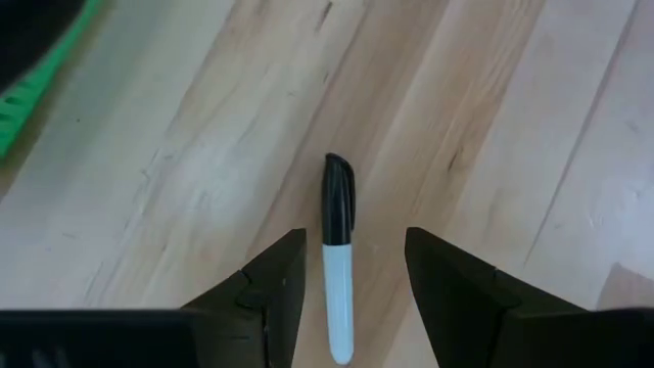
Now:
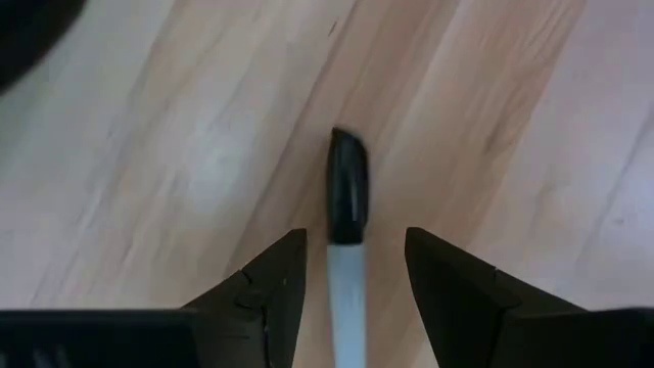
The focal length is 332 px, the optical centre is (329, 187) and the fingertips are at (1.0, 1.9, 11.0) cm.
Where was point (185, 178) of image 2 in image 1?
[209, 193]
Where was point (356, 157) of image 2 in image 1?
[344, 177]
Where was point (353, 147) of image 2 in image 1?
[342, 169]
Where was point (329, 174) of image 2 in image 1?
[324, 190]
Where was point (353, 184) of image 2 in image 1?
[342, 197]
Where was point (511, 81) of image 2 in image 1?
[466, 116]
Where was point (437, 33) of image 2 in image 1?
[407, 80]
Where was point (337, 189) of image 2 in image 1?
[330, 202]
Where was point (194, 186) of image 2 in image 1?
[216, 200]
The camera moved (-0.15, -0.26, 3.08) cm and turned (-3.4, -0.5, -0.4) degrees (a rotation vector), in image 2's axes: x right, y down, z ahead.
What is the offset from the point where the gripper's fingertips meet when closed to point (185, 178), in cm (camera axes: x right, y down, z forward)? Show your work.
In image 1: (209, 193)
Lens distortion: small
With the camera's turn undone = (209, 193) rotated by (3.4, 0.5, 0.4) degrees = (212, 172)
Disparity in x = 212 - 185 = 27 px
Pixels from centre = 212 - 329 = -117 px
Depth = (focal length * move right - pixels from centre * move ahead) / disparity = (332 * (-0.15) - (-117) * 3.08) / 27 = (-49.8 - (-360.36)) / 27 = 310.56 / 27 = 11.5 cm
Right of the camera = (x - centre x) * depth / focal length = (185 - 329) * 11.5 / 332 = -5.0 cm
Down from the camera = (y - centre y) * depth / focal length = (178 - 187) * 11.5 / 332 = -0.3 cm
Offset = (right, down, depth) - fingertips = (-5.0, -0.3, 11.5) - (1.0, 1.9, 11.0) = (-6.0, -2.2, 0.5) cm
Between the fingers? no
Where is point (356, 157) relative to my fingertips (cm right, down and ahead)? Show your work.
In image 1: (344, 177)
Lens distortion: small
With the camera's turn undone = (344, 177) rotated by (3.4, 0.5, 0.4) degrees = (347, 157)
Disparity in x = 347 - 356 = -9 px, too small to triangulate
Depth by eye: about 10.9 cm
Right of the camera = (x - centre x) * depth / focal length = (356 - 329) * 10.9 / 332 = 0.9 cm
Down from the camera = (y - centre y) * depth / focal length = (157 - 187) * 10.9 / 332 = -1.0 cm
Offset = (right, down, depth) - fingertips = (0.9, -1.0, 10.9) - (1.0, 1.9, 11.0) = (-0.1, -2.9, -0.1) cm
Between the fingers? no
